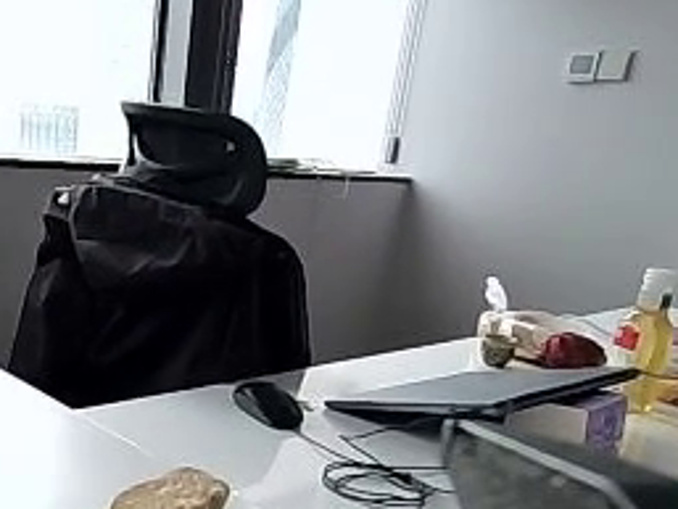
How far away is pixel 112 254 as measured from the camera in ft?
3.596

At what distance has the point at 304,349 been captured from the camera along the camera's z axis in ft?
3.841

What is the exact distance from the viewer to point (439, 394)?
100.1cm

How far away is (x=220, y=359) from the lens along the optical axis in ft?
3.499

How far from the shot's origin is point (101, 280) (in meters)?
1.087

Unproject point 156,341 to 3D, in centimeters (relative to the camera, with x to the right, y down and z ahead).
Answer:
(-25.3, 11.8, 109.9)

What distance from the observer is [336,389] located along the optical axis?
3.584 feet

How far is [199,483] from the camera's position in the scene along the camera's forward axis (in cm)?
22.8

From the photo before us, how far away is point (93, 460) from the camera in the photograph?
74.8 centimetres

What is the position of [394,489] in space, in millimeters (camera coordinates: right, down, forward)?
(57, 233, 796)

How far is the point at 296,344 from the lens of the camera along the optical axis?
1.153 meters
